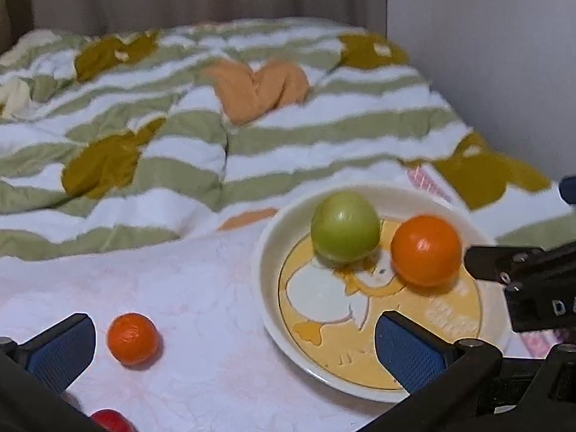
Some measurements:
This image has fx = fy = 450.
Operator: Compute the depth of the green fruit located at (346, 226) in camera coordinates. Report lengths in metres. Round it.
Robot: 0.33
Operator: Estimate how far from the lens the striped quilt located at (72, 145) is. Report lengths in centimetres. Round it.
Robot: 79
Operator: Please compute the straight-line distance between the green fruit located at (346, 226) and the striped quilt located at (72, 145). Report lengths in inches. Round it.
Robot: 24
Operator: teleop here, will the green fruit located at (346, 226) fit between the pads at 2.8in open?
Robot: Yep.
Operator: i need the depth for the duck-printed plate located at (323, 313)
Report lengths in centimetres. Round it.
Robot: 32
